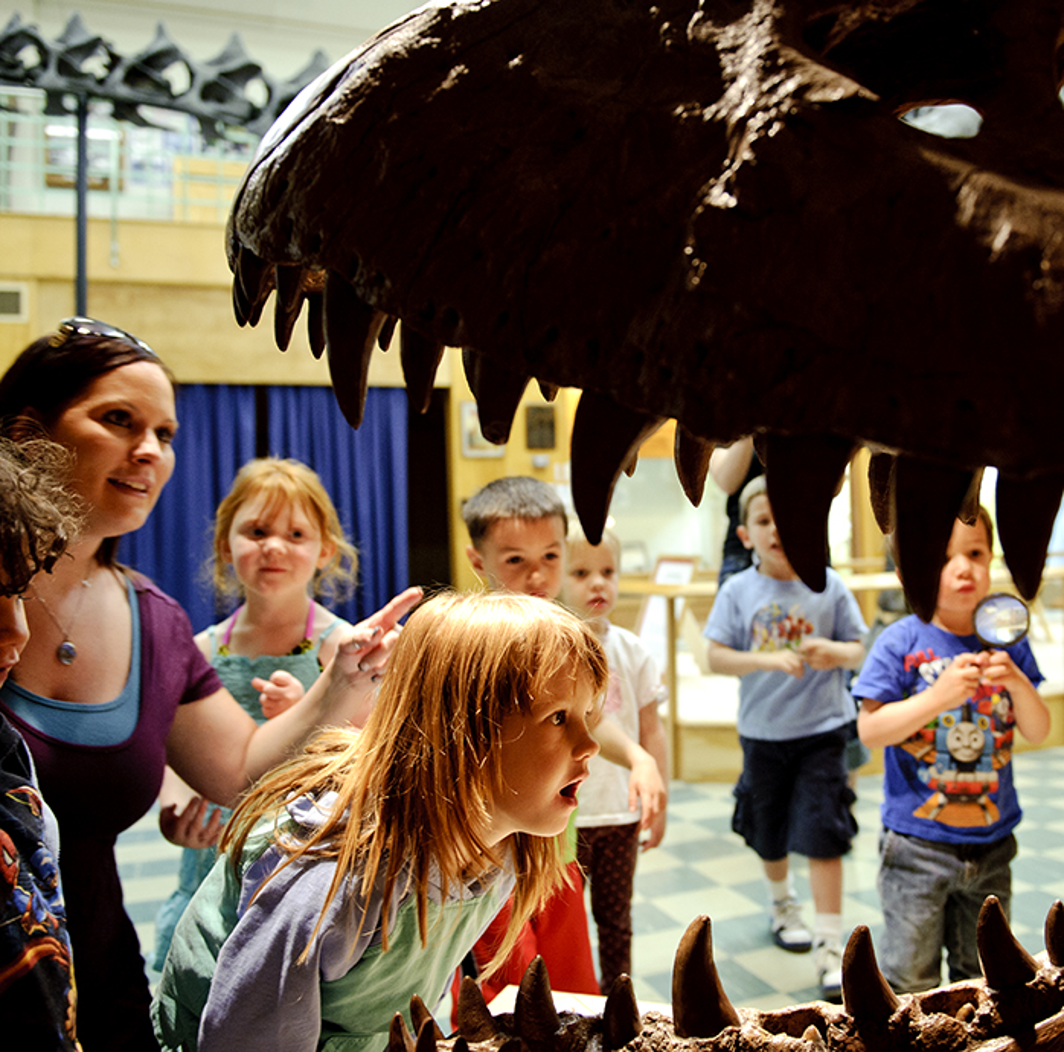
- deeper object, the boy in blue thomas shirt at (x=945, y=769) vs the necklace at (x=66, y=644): boy in blue thomas shirt
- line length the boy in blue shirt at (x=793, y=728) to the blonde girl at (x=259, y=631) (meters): 1.2
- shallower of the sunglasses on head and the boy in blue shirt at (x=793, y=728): sunglasses on head
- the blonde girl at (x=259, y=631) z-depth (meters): 2.3
